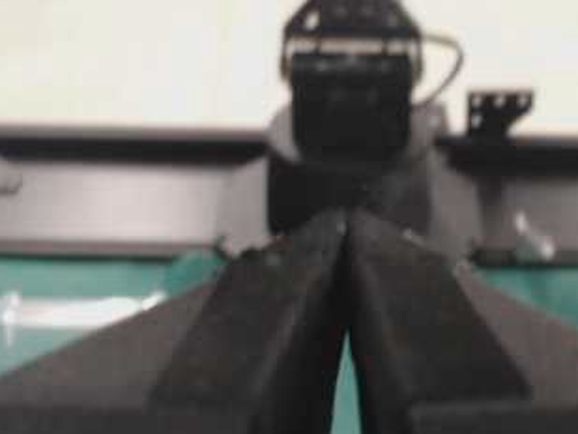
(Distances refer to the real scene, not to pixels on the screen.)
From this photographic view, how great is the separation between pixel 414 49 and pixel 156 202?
24.0 centimetres

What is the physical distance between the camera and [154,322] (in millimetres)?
84

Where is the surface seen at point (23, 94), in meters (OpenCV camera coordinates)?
(-0.461, -0.213, 2.081)

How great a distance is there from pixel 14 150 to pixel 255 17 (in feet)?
4.584

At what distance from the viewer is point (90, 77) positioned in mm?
2134

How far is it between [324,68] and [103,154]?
257 mm

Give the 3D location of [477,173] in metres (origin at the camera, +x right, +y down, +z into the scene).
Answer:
(0.152, -0.035, 0.957)

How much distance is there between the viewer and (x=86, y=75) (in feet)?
7.022

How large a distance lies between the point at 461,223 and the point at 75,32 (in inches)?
60.55

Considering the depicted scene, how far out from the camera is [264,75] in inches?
84.49

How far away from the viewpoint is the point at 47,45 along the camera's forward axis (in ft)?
7.305

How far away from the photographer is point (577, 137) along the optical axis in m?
0.983

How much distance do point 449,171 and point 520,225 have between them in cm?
8.1

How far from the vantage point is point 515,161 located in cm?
97.0

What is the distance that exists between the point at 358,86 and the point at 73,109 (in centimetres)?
131.1

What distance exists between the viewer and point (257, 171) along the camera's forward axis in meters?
0.921

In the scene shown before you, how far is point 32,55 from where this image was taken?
2.198 meters

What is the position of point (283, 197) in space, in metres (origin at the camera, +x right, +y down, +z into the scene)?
(-0.004, -0.014, 0.834)
